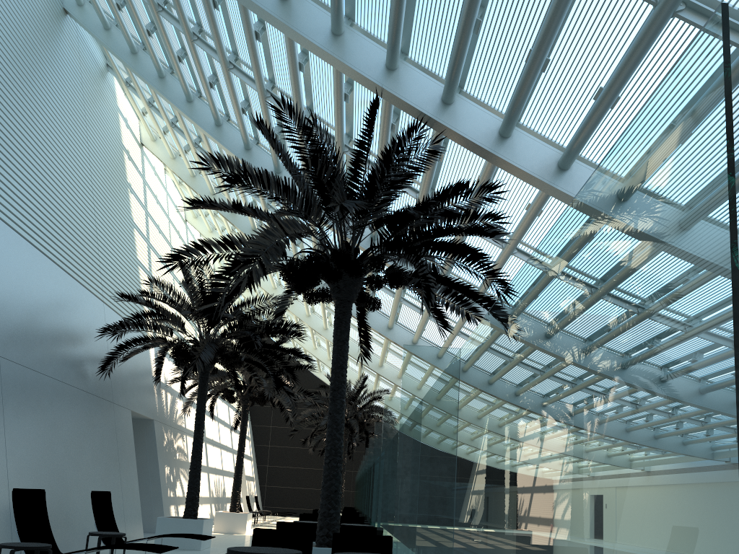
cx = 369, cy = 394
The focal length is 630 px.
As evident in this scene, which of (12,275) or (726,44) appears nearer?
(726,44)

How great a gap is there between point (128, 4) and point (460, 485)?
1349 cm

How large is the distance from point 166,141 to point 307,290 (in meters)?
14.8

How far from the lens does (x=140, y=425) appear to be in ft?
59.7

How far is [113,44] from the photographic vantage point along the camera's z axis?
619 inches

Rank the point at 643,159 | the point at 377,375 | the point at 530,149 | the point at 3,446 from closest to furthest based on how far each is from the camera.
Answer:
1. the point at 643,159
2. the point at 530,149
3. the point at 3,446
4. the point at 377,375

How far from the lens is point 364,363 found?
27.0 m

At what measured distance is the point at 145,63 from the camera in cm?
1567

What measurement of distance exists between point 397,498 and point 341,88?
7.82 metres

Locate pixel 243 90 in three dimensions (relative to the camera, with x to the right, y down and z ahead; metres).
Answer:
(-2.74, -6.61, 13.69)

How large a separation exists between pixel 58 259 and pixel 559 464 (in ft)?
43.1

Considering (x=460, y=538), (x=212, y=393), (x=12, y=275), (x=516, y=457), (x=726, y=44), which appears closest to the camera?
(x=726, y=44)

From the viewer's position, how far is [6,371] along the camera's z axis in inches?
406

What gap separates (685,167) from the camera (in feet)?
5.95

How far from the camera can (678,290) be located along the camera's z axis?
1808 millimetres

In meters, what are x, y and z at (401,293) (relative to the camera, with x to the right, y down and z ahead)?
(0.89, -2.79, 17.41)

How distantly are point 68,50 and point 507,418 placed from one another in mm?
17134

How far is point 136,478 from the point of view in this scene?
1595cm

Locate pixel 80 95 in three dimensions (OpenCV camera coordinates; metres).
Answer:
(-7.42, -7.67, 16.15)

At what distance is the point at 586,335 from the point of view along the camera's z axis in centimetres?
252

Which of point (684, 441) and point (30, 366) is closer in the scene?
point (684, 441)

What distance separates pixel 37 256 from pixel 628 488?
503 inches

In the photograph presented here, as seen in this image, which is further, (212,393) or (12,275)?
(212,393)
